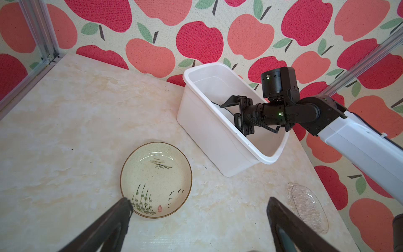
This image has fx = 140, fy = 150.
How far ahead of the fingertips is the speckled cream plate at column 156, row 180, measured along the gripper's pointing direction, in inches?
The speckled cream plate at column 156, row 180 is 8.2 inches ahead.
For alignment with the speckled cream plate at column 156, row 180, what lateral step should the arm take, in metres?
0.108 metres to the left, more or less.
